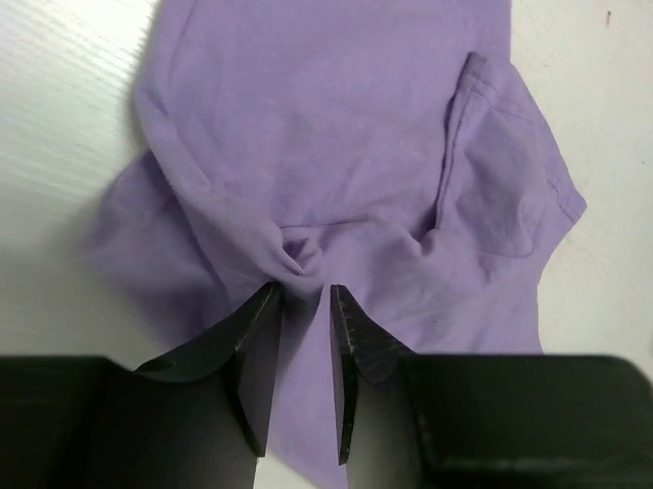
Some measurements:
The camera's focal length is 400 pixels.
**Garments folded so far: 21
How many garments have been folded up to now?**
21 garments

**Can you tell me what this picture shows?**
A black two-jawed gripper is positioned over a rumpled purple piece of fabric on a pale surface.

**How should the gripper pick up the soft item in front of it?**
Pinch a raised fold gently between the jaws and lift slowly so the fabric doesn't slip or snag.

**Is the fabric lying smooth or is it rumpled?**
Rumpled, with folds

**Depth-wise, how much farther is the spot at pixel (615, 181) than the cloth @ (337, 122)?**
0.169 m more distance.

